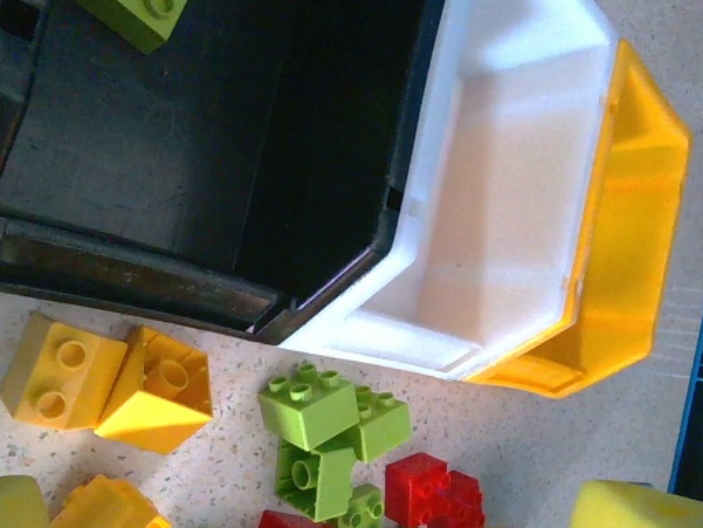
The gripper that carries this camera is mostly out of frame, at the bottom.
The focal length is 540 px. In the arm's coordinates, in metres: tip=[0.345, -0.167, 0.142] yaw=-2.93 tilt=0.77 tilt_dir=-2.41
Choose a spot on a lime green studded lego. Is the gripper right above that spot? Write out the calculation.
Lime green studded lego: pixel (136, 2)
Spot straight below the gripper: (98, 384)
Error right in the picture: about 0.017 m
Error up in the picture: about 0.124 m
Picture right, in the arm's axes = (cos(yaw), sin(yaw)) = (cos(-2.93), sin(-2.93)) = (-0.978, -0.210)
Picture up, in the arm's axes = (-sin(yaw), cos(yaw)) = (0.210, -0.978)
Move = error right * picture right + error up * picture up = 0.017 * (-0.978, -0.210) + 0.124 * (0.210, -0.978) = (0.009, -0.125) m
Goal = tip + move = (0.345, -0.167) + (0.009, -0.125) = (0.354, -0.292) m
Distance to move = sqrt(0.009^2 + (-0.125)^2) = 0.125 m
Lined up (within 0.02 m)? 0.125 >= 0.02, so no
